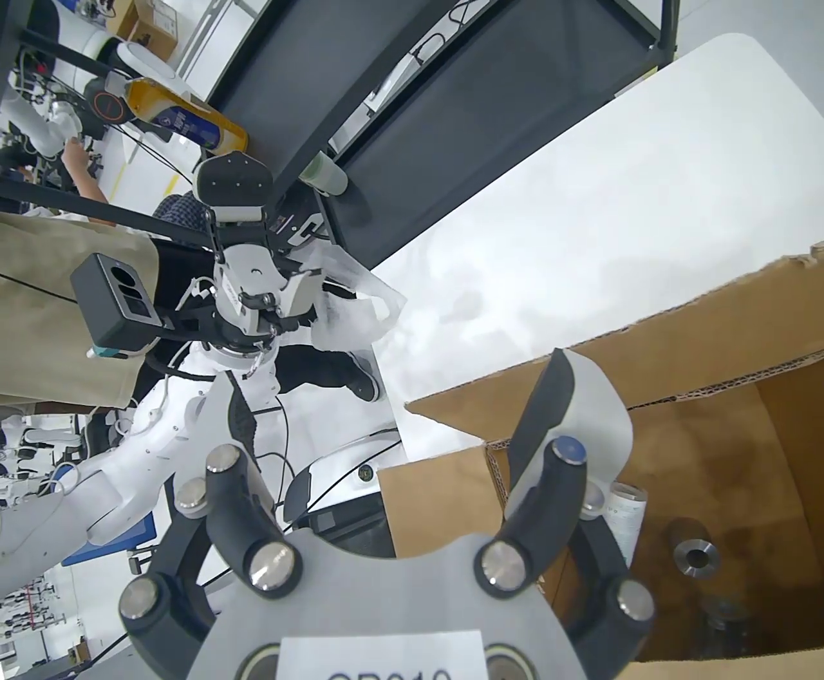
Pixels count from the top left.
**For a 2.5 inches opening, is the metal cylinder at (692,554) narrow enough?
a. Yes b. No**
a

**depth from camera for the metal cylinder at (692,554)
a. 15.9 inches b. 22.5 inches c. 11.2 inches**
c

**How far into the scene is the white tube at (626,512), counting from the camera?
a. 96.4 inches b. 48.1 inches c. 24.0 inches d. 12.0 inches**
d

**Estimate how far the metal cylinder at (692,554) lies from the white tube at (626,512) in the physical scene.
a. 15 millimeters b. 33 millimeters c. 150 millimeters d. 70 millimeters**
d

